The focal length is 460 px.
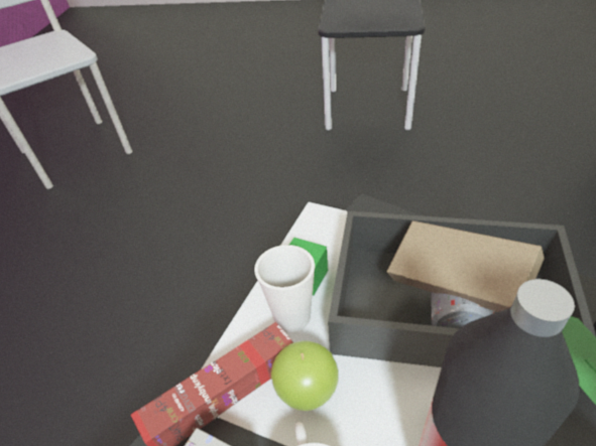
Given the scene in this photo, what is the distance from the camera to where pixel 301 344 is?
1.719ft

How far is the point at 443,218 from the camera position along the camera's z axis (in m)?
0.650

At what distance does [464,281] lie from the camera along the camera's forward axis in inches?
21.03

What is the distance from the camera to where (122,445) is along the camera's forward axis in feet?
3.903

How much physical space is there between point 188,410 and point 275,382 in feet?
0.333

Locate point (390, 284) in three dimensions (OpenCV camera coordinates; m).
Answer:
(0.137, 0.091, 0.662)

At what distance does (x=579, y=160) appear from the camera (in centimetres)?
191.7

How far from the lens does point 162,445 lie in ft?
1.640

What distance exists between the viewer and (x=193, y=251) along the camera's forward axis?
5.602 feet

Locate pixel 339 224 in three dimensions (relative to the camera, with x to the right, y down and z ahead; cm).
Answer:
(7.0, 0.3, 77.0)

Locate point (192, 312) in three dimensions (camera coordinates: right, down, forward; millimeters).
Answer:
(-347, 298, 1497)

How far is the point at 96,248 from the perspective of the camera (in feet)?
5.783

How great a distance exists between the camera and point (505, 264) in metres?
0.520
